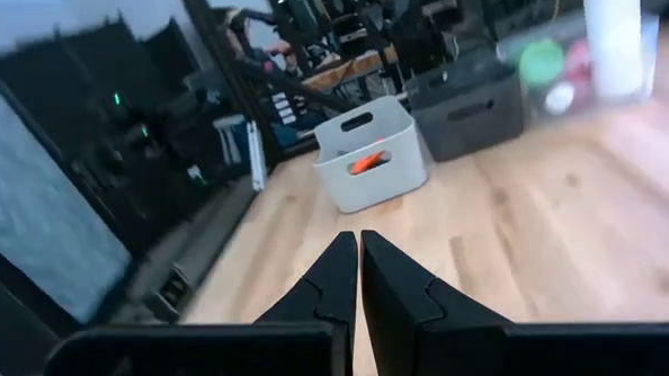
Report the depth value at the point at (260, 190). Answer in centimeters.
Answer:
Roughly 71.4 cm
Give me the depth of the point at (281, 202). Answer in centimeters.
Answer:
Roughly 61.9 cm
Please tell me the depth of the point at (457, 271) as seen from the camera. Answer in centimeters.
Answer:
Roughly 32.4 cm
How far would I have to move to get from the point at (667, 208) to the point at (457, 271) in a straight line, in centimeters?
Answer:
Roughly 16.7 cm
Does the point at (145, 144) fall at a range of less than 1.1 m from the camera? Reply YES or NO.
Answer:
YES
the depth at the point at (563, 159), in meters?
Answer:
Roughly 0.396 m
